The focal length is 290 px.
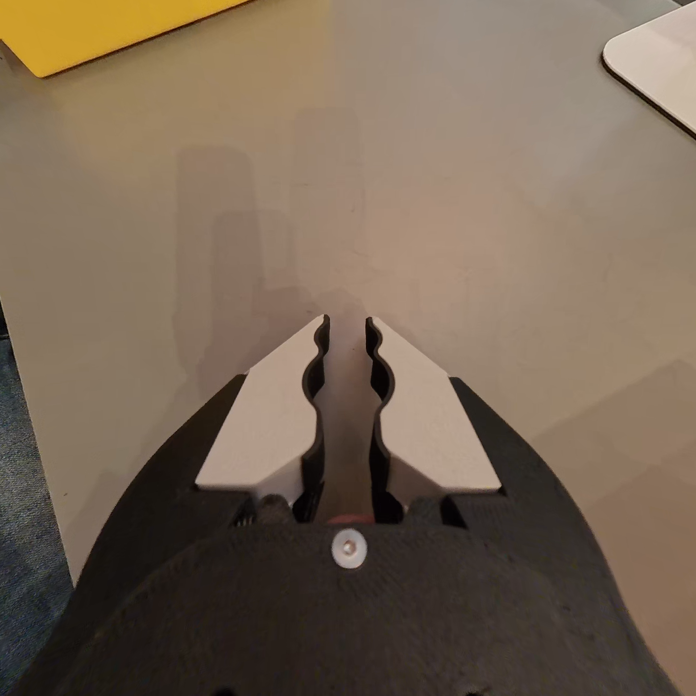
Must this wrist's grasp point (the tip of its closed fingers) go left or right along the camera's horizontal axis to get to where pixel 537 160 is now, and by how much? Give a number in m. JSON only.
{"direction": "right", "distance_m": 0.132}

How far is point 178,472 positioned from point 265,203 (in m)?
0.176

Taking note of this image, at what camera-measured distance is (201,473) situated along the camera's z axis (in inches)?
2.57

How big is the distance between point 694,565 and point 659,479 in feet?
0.116

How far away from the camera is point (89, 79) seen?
0.738 feet

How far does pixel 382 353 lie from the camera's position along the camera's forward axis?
10.6cm

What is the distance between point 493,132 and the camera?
0.211 meters

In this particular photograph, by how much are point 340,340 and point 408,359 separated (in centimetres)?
6.5

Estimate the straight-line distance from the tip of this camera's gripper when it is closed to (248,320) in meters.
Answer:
0.059

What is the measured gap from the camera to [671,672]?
0.119m

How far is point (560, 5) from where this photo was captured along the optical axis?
26.0cm

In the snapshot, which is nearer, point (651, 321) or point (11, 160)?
point (651, 321)

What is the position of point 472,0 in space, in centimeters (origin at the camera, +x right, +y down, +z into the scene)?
(11.1, -31.0, 26.1)

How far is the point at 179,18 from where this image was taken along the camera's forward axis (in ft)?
0.777

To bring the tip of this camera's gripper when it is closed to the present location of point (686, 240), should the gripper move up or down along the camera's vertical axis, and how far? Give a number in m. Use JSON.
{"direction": "up", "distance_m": 0.053}

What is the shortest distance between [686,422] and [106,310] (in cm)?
31.8

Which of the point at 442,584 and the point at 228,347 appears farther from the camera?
the point at 228,347

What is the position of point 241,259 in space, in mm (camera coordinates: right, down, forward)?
(-65, -54, 179)

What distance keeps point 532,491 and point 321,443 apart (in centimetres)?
4.8

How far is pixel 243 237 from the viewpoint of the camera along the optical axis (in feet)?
0.601

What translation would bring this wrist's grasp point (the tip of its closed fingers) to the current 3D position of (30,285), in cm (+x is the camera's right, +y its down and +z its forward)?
(-18.6, -2.2, 1.9)

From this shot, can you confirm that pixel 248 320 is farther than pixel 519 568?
Yes

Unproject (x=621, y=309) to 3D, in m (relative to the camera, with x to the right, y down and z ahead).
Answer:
(0.159, -0.023, 0.170)

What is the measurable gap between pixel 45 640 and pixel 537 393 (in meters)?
0.308

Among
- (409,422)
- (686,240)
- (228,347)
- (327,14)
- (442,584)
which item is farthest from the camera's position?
(327,14)

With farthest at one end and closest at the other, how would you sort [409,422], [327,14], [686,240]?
1. [327,14]
2. [686,240]
3. [409,422]

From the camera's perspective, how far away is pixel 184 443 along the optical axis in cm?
7.2
